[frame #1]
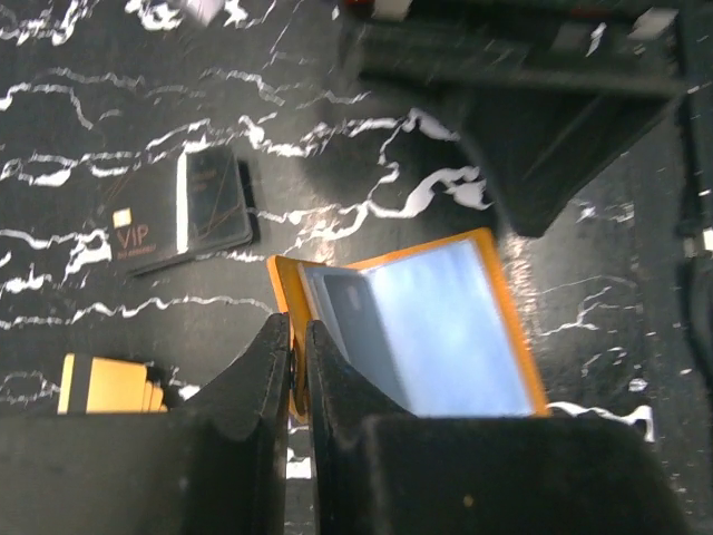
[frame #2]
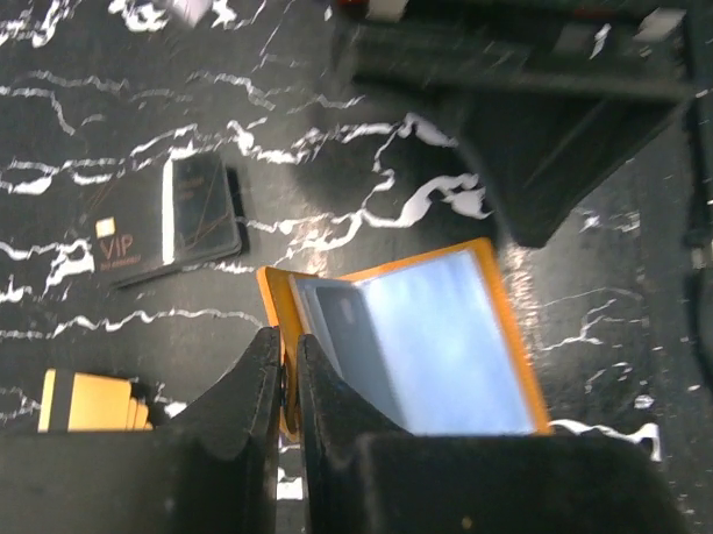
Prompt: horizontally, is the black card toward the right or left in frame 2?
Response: Left

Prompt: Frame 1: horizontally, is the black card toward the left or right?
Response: Left

